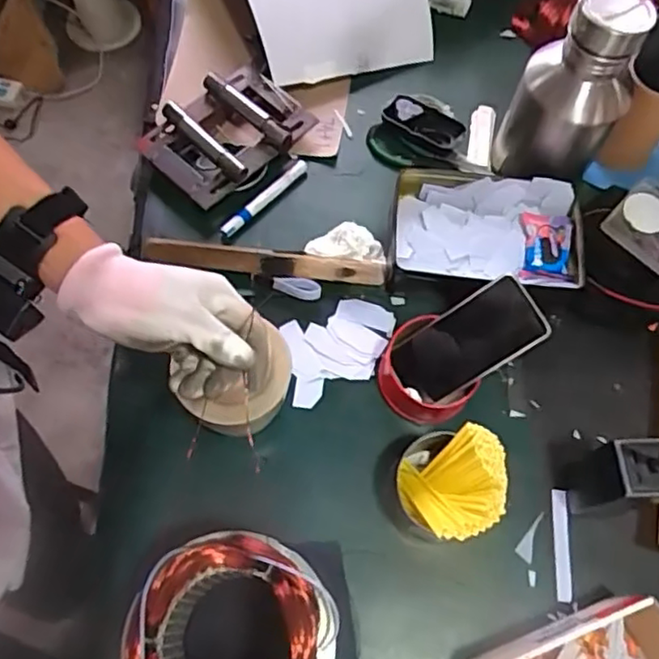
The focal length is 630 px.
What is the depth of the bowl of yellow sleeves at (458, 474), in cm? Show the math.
Edge pixels: (466, 422), (466, 539)
Physical size parallel to the image plane ≈ 11.5 cm
Size in pixels = 539 − 422 = 117 px
Distance = focal length × physical size ÷ size in pixels = 630 × 11.5 ÷ 117 = 61.9 cm
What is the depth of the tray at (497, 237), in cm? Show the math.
Edge pixels: (394, 224), (583, 235)
Physical size parallel to the image plane ≈ 22.5 cm
Size in pixels = √((583 − 394)² + (235 − 224)²) = 189 px
Distance = focal length × physical size ÷ size in pixels = 630 × 22.5 ÷ 189 = 75.0 cm
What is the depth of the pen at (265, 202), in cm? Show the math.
Edge pixels: (221, 236), (306, 163)
Physical size parallel to the image plane ≈ 14.1 cm
Size in pixels = √((306 − 221)² + (236 − 163)²) = 112 px
Distance = focal length × physical size ÷ size in pixels = 630 × 14.1 ÷ 112 = 79.3 cm
